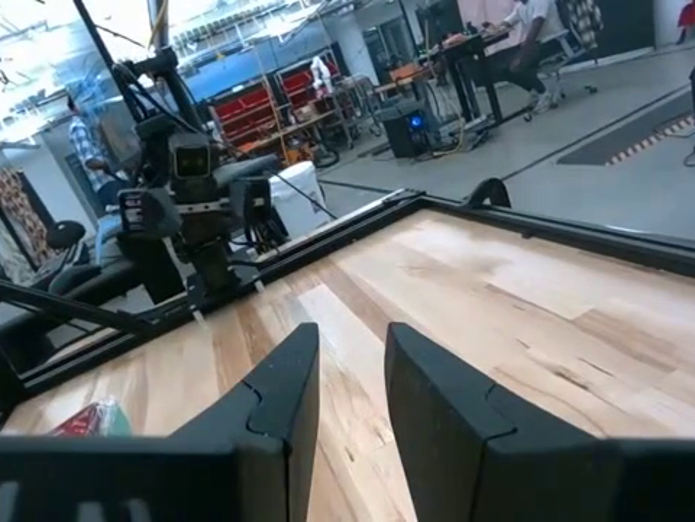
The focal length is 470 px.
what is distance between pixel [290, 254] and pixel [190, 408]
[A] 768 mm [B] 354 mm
B
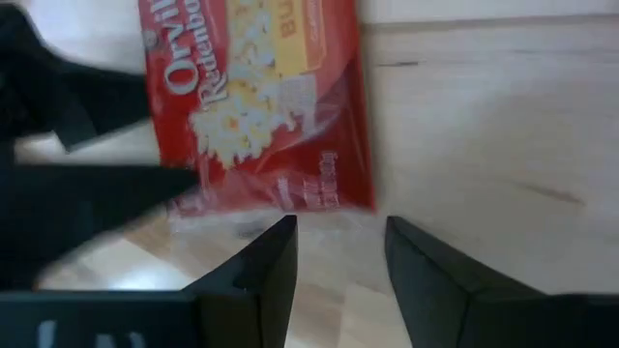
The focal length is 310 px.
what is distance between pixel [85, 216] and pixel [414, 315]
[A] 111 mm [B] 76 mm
A
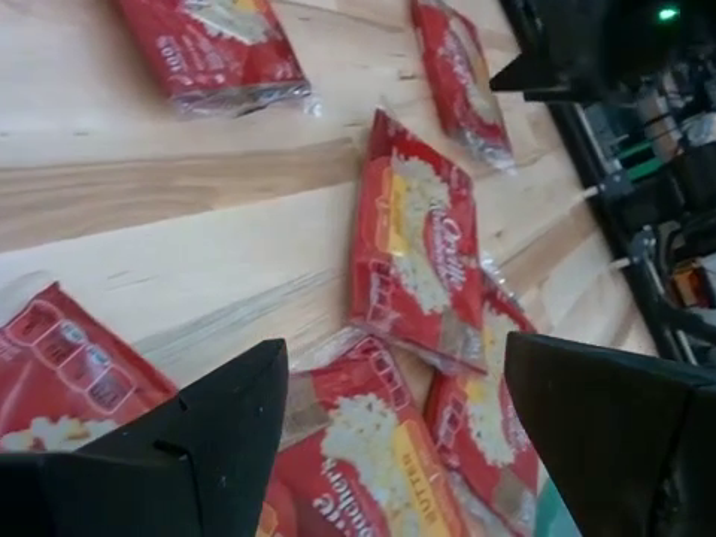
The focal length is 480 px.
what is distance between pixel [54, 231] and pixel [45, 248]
7 mm
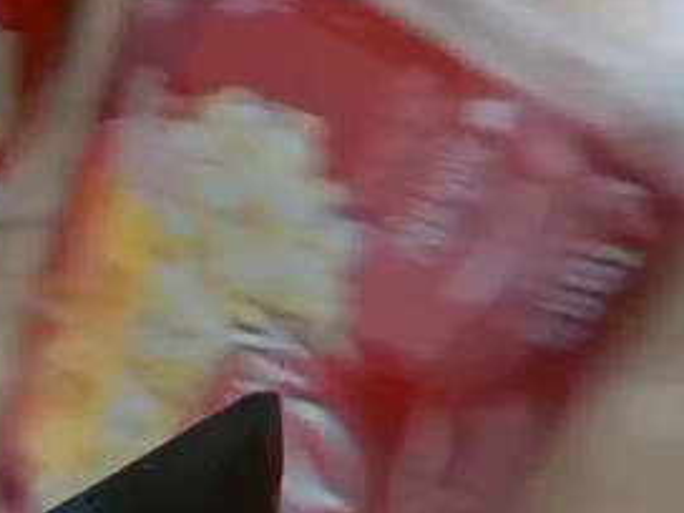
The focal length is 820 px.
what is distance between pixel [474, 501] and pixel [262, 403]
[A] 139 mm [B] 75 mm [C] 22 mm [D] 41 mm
D
